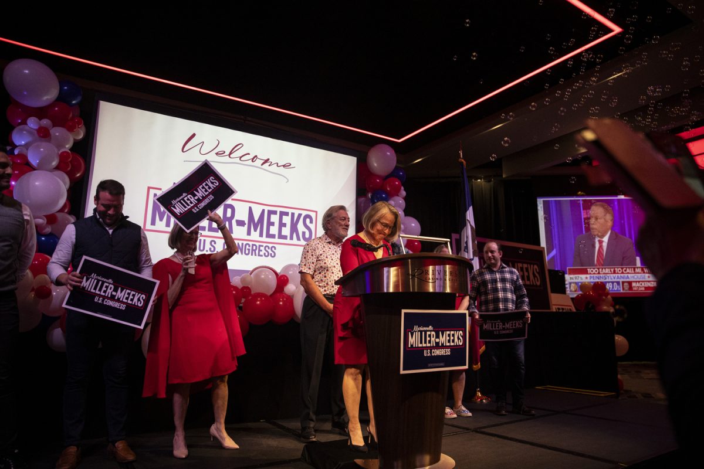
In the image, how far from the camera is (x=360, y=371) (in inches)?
99.7

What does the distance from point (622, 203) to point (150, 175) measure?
954cm

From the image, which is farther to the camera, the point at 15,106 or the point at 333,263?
the point at 15,106

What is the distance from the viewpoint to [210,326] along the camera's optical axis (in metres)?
2.81

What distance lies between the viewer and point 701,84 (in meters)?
5.89

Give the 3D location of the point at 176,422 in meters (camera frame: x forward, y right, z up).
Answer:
(2.68, -1.08, -1.15)

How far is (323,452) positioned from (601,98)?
20.8 ft

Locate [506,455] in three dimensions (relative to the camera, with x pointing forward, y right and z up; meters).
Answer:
(2.63, 0.93, -1.33)

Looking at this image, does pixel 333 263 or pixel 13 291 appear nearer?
pixel 13 291

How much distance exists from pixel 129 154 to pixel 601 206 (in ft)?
30.6

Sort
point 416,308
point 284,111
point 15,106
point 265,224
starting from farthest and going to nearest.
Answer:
point 284,111 > point 265,224 > point 15,106 > point 416,308

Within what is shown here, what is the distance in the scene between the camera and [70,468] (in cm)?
236

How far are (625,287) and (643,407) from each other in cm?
577

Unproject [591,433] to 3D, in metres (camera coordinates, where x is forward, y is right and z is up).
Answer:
(3.19, 1.75, -1.45)

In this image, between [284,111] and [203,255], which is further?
[284,111]

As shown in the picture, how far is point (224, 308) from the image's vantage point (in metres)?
2.98

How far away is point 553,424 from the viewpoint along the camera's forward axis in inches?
139

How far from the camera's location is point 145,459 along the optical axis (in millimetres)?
2594

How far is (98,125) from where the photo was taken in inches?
184

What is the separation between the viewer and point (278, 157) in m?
5.73

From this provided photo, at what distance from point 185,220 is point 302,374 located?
1494 mm

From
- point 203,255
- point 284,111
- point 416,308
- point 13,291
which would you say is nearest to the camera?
point 416,308

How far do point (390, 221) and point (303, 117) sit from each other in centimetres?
462
